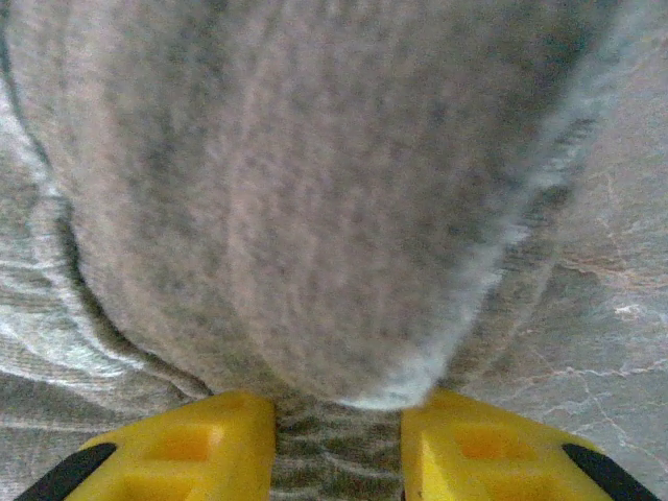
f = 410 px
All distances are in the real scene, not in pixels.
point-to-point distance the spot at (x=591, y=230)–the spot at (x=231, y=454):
2.9 inches
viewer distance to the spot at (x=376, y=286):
2.8 inches
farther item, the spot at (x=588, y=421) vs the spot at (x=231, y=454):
The spot at (x=588, y=421)
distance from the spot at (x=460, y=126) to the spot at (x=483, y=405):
2.0 inches
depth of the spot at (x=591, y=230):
3.0 inches
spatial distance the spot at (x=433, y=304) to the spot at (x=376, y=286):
0.4 inches
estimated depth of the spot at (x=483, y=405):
3.0 inches
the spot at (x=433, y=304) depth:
2.8 inches
